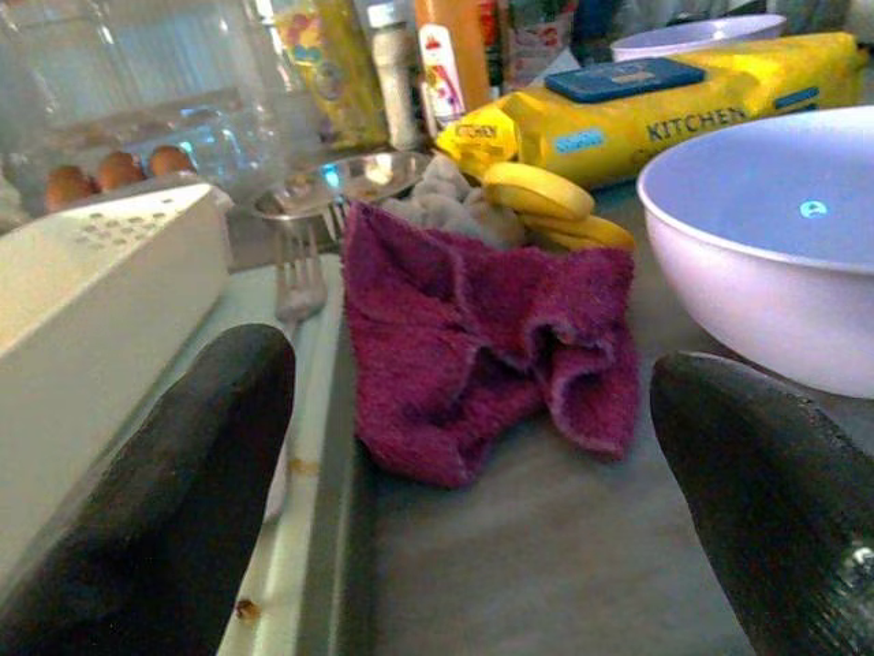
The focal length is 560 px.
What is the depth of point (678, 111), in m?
0.319
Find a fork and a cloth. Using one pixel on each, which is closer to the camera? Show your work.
Fork: at (298, 280), depth ≈ 27.1 cm
Cloth: at (478, 330), depth ≈ 19.2 cm
Depths: 19.2 < 27.1
Closer to the camera: cloth
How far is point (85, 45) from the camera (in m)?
0.541
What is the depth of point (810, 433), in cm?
6.5
